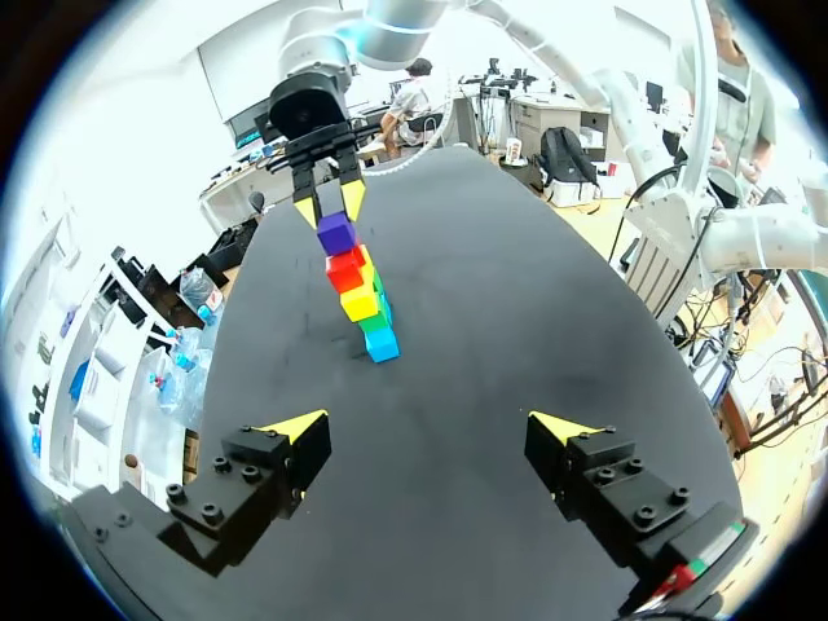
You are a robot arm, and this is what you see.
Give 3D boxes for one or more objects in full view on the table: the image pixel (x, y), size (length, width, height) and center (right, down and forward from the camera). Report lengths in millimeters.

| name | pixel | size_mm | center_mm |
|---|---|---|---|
| blue cube | [382, 346] | [34, 23, 34] | [-35, 43, 312] |

